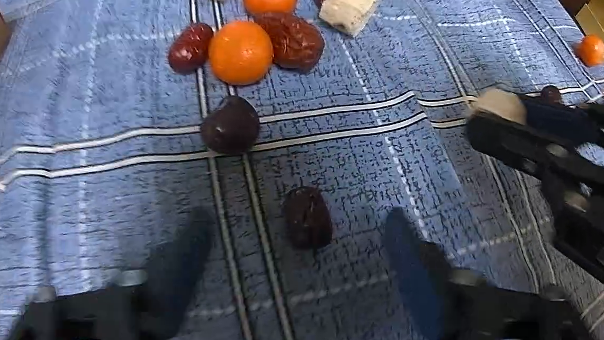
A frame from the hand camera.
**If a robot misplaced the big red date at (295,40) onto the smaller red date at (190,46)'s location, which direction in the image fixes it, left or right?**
right

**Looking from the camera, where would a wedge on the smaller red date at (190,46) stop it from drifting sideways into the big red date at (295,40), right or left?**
right

